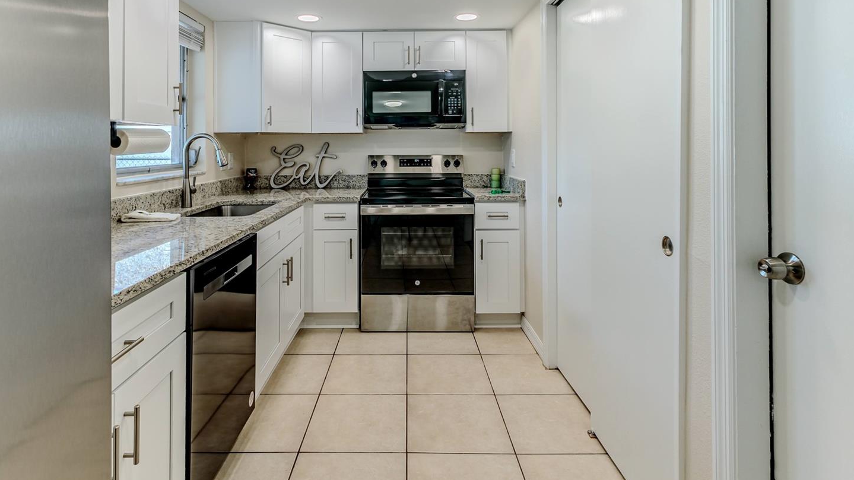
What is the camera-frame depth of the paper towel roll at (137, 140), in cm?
155.5
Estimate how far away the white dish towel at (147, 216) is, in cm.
216.6
